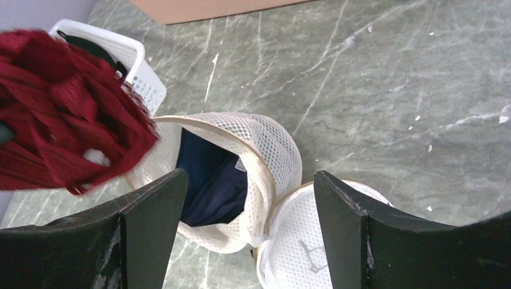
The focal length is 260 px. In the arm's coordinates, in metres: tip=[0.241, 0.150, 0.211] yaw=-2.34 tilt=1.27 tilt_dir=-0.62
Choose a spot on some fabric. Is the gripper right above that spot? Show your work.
Fabric: pixel (73, 112)
Spot straight below the gripper: (327, 211)
Gap right in the picture ~ -0.112 m
Gap up in the picture ~ 0.045 m
Picture right, in the arm's axes = (cos(yaw), sin(yaw)) = (cos(-2.34), sin(-2.34)) = (-0.696, -0.718)
Picture up, in the arm's axes = (-sin(yaw), cos(yaw)) = (0.718, -0.696)
Move = gap right * picture right + gap up * picture up = -0.112 * (-0.696, -0.718) + 0.045 * (0.718, -0.696) = (0.110, 0.049) m
Goal = tip + move = (0.241, 0.150) + (0.110, 0.049) = (0.351, 0.199) m
Distance to move = sqrt(0.110**2 + 0.049**2) = 0.120 m
Lined up (within 0.02 m)? 0.120 >= 0.02, so no
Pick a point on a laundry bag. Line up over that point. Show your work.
Laundry bag: pixel (231, 138)
Spot straight below the gripper: (327, 211)
Gap right in the picture ~ -0.063 m
Gap up in the picture ~ 0.062 m
Picture right, in the arm's axes = (cos(yaw), sin(yaw)) = (cos(-2.34), sin(-2.34)) = (-0.696, -0.718)
Picture up, in the arm's axes = (-sin(yaw), cos(yaw)) = (0.718, -0.696)
Move = gap right * picture right + gap up * picture up = -0.063 * (-0.696, -0.718) + 0.062 * (0.718, -0.696) = (0.088, 0.002) m
Goal = tip + move = (0.241, 0.150) + (0.088, 0.002) = (0.329, 0.152) m
Distance to move = sqrt(0.088**2 + 0.002**2) = 0.088 m
Lined up to begin with (within 0.02 m)? 0.088 >= 0.02, so no
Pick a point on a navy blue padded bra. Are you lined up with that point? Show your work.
Navy blue padded bra: pixel (215, 198)
Spot straight below the gripper: (327, 211)
Gap right in the picture ~ -0.124 m
Gap up in the picture ~ 0.015 m
Picture right, in the arm's axes = (cos(yaw), sin(yaw)) = (cos(-2.34), sin(-2.34)) = (-0.696, -0.718)
Picture up, in the arm's axes = (-sin(yaw), cos(yaw)) = (0.718, -0.696)
Move = gap right * picture right + gap up * picture up = -0.124 * (-0.696, -0.718) + 0.015 * (0.718, -0.696) = (0.097, 0.079) m
Goal = tip + move = (0.241, 0.150) + (0.097, 0.079) = (0.338, 0.229) m
Distance to move = sqrt(0.097**2 + 0.079**2) = 0.125 m
Lined up (within 0.02 m)? 0.125 >= 0.02, so no
